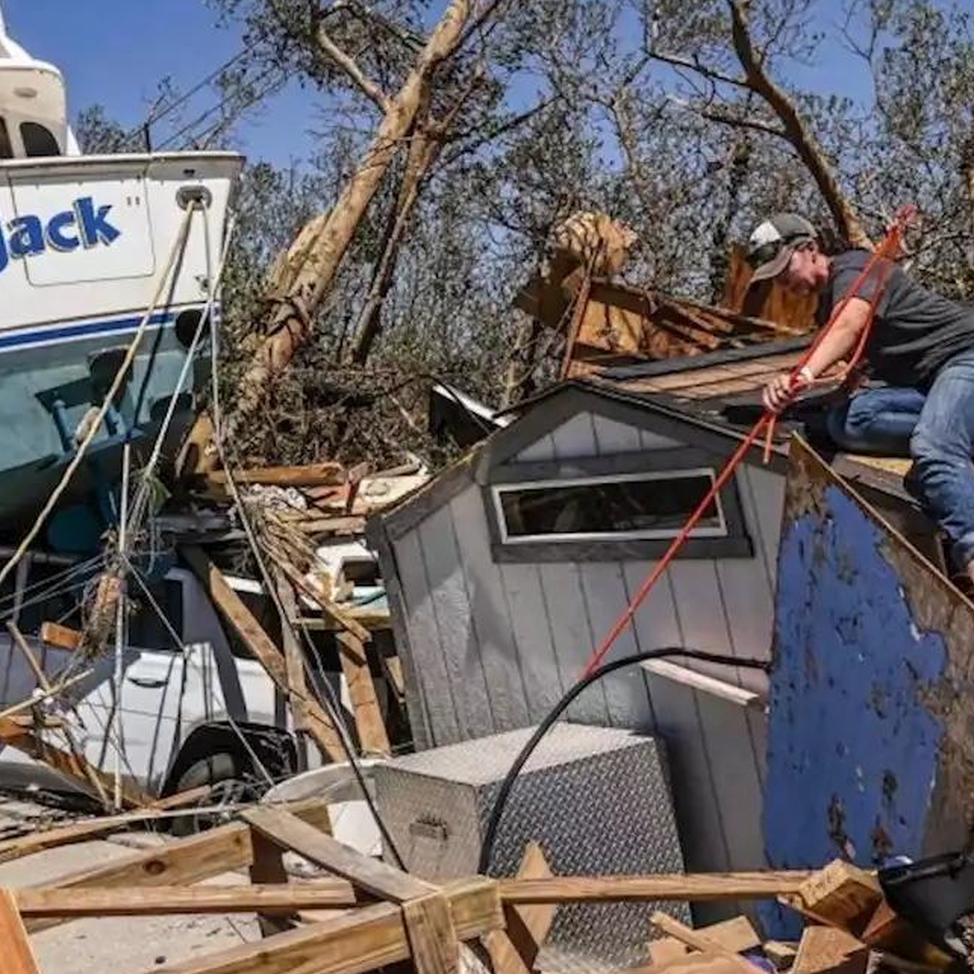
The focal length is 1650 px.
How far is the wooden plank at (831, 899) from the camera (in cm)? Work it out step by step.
Opposite edges: (801, 884), (876, 913)
Physical size ≈ 21.0 cm
Size in pixels = √((876 − 801)² + (913 − 884)²) = 80 px
Distance from the camera = focal length × physical size ÷ size in pixels = 1650 × 21.0 ÷ 80 = 433.1 cm
